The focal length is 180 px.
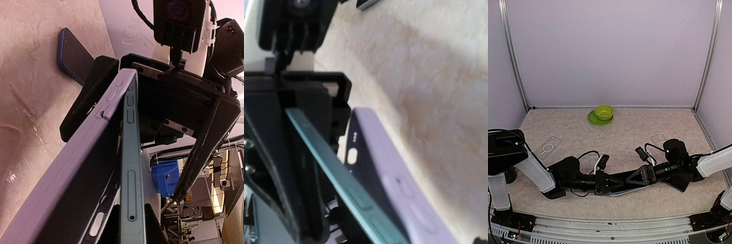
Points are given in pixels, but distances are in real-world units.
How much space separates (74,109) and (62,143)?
0.094 meters

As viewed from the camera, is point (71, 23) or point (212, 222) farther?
point (212, 222)

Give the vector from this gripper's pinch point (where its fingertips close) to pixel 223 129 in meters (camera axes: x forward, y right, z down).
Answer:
(0.013, 0.063, -0.046)

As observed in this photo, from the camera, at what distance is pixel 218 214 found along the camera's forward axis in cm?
302.9

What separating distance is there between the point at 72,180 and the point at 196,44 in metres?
0.111

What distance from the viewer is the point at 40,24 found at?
190 millimetres

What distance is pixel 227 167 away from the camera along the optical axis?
71.1 cm

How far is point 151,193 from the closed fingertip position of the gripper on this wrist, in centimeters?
61.9

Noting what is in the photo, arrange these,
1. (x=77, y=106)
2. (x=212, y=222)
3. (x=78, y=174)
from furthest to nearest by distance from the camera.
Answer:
(x=212, y=222), (x=77, y=106), (x=78, y=174)

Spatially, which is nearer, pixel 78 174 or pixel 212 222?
pixel 78 174

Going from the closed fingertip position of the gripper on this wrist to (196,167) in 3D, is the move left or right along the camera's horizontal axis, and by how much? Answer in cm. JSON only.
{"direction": "right", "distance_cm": 3.9}

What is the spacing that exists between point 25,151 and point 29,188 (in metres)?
0.033

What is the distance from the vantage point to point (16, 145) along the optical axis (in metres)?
0.138

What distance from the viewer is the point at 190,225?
284.2 cm

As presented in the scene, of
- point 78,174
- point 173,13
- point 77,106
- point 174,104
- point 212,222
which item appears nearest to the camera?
point 78,174

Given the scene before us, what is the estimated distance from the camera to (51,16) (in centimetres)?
21.5

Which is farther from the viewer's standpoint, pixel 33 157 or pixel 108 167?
pixel 33 157

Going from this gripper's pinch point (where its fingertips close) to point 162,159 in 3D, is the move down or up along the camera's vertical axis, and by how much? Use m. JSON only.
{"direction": "down", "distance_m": 0.110}

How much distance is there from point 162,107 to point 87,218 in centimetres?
11.4

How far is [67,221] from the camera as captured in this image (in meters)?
0.065

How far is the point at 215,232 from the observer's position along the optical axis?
277.9 centimetres

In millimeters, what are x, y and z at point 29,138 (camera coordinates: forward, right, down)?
(155, -88, 16)

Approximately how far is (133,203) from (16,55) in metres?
0.171

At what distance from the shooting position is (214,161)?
0.709m

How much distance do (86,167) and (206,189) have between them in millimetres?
4171

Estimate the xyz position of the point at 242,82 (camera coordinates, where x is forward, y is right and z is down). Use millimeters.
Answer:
(273, 220, -73)

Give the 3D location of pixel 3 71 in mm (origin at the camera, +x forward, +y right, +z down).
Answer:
(132, -106, -45)
